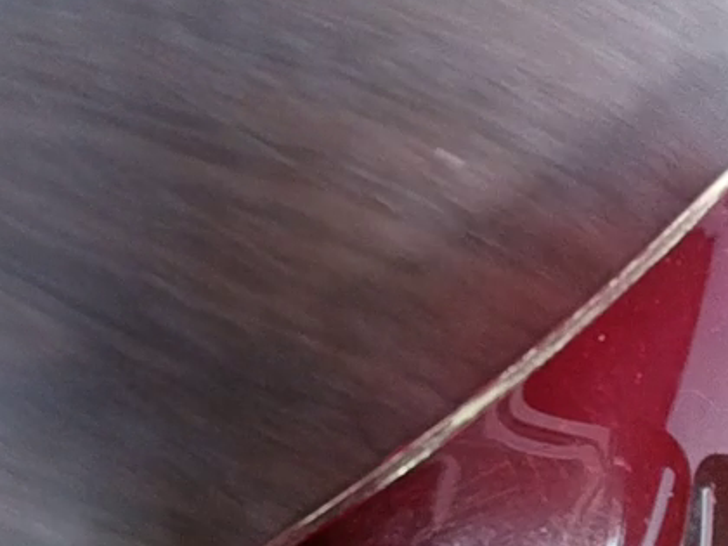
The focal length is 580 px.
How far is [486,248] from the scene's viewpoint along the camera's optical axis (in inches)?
4.03

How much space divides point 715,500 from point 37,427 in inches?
5.76

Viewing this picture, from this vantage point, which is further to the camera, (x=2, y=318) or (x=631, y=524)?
(x=631, y=524)

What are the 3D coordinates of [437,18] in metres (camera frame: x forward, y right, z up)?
(0.101, 0.014, 0.047)

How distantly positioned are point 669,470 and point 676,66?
87mm

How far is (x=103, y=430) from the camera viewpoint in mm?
92

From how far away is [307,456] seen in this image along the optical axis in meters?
0.098

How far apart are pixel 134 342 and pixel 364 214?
4.5cm

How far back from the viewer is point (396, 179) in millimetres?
100

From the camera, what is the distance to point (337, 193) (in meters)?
0.098

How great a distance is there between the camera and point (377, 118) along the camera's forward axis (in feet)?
0.325

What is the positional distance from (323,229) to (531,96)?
47mm

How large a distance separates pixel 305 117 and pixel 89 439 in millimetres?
68

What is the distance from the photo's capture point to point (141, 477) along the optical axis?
0.305 feet

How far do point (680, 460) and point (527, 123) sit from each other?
0.079 metres

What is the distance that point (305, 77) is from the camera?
0.318 ft

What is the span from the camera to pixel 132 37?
9.2 centimetres

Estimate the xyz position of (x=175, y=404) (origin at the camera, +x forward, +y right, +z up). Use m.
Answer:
(0.094, -0.032, -0.023)

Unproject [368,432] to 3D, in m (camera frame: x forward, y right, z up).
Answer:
(0.099, 0.001, -0.028)

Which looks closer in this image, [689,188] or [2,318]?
[2,318]
